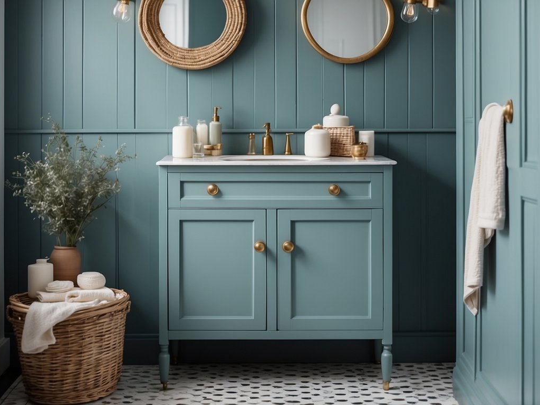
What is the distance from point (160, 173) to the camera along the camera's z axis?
268 centimetres

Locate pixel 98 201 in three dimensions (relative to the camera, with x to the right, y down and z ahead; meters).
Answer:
(-0.78, -0.01, 3.10)

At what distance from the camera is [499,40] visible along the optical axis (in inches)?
83.6

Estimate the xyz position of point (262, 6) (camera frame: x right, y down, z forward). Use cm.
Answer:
(-3, -88, 307)

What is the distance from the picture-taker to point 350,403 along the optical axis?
2621 mm

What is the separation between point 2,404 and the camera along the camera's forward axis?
262 centimetres

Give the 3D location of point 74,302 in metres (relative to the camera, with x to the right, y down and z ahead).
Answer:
(-0.73, 0.37, 2.56)

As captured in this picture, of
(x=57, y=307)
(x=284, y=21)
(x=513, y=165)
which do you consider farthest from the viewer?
(x=284, y=21)

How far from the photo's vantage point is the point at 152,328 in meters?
3.17

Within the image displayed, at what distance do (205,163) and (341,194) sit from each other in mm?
547

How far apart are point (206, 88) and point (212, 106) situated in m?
0.08

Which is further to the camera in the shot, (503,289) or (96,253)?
(96,253)

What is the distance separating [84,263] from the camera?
3127 mm

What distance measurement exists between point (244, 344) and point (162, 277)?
64cm

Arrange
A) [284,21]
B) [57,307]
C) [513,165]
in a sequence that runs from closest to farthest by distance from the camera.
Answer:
[513,165], [57,307], [284,21]

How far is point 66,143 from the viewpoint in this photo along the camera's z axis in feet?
9.52

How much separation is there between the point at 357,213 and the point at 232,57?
0.95 metres

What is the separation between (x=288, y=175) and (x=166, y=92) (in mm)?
783

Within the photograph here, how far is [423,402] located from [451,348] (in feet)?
1.93

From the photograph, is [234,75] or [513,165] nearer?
[513,165]

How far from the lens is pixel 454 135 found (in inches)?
122

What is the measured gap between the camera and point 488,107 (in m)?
2.16
